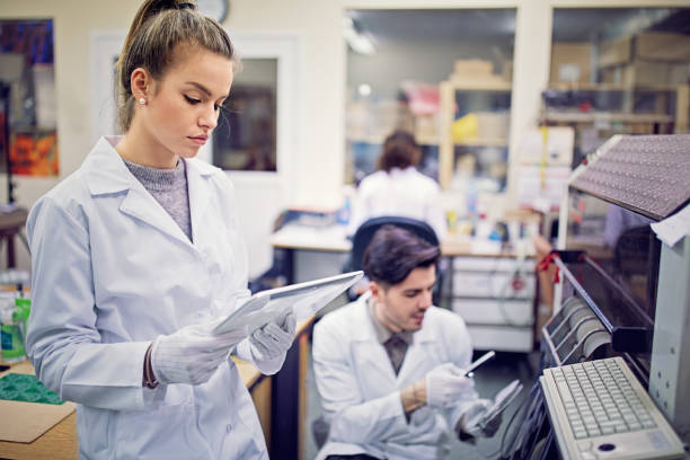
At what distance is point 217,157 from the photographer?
4230mm

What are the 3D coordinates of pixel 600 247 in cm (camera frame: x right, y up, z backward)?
(73, -5, -164)

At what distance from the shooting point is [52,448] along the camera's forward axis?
1140 mm

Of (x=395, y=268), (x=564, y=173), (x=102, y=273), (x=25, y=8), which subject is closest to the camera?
(x=102, y=273)

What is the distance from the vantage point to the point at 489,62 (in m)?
3.85

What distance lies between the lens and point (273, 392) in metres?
1.77

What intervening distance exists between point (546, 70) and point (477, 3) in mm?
611

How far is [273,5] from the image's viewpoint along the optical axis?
12.8 ft

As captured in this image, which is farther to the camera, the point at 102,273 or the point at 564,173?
the point at 564,173

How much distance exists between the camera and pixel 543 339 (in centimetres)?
135

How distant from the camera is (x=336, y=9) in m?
3.85

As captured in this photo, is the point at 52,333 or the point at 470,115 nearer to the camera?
the point at 52,333

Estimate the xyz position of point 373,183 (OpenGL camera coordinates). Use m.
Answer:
(0.17, 0.27, -3.37)

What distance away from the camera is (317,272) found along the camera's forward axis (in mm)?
4219

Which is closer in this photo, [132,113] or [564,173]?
[132,113]

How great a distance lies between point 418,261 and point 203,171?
655 mm

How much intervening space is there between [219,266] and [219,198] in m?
0.17

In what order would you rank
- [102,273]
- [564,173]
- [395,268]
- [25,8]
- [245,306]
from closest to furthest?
1. [245,306]
2. [102,273]
3. [395,268]
4. [564,173]
5. [25,8]

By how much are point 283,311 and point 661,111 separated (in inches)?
138

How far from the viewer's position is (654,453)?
714 mm

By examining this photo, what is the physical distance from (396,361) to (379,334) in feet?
0.33

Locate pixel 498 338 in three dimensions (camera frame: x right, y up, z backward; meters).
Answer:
(0.85, -0.60, -3.20)

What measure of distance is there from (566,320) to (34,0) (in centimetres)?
432
